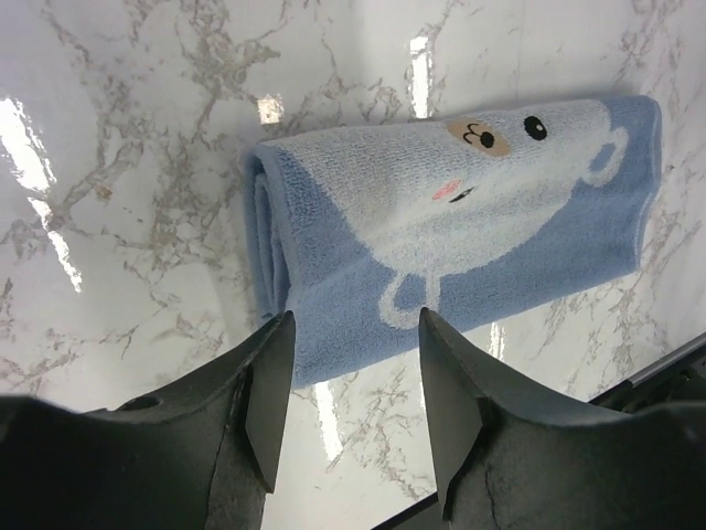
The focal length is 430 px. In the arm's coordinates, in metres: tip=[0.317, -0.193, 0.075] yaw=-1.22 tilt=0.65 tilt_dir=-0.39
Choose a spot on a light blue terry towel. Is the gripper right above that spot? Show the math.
Light blue terry towel: pixel (477, 218)
Going straight down, the gripper lands at: (320, 284)
Error right in the picture ≈ 0.095 m
Error up in the picture ≈ 0.010 m
Picture right, in the arm's axes = (cos(yaw), sin(yaw)) = (cos(-1.22), sin(-1.22)) = (0.344, -0.939)
Picture up, in the arm's axes = (-sin(yaw), cos(yaw)) = (0.939, 0.344)
Move = error right × picture right + error up × picture up = 0.095 × (0.344, -0.939) + 0.010 × (0.939, 0.344) = (0.042, -0.086) m
Goal = tip + move = (0.317, -0.193) + (0.042, -0.086) = (0.359, -0.279) m
Length of the move = √(0.042² + (-0.086)²) = 0.096 m
Lined up (within 0.02 m)? 0.096 ≥ 0.02, so no
